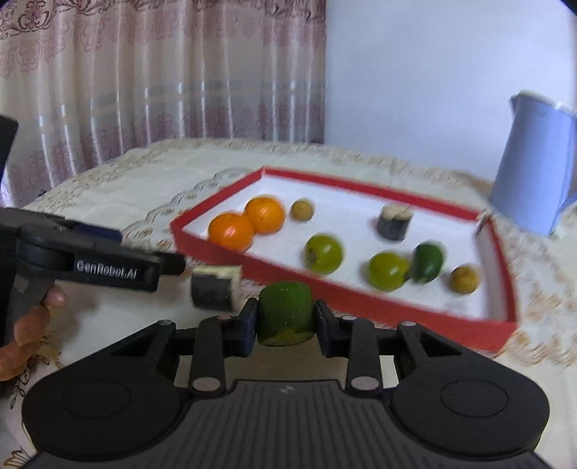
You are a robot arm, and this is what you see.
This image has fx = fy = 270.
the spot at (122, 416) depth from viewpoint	4.0 cm
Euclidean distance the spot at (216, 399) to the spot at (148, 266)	10.1 cm
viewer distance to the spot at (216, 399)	5.1 cm
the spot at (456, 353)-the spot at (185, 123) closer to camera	The spot at (456, 353)
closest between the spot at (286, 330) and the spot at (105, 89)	The spot at (286, 330)
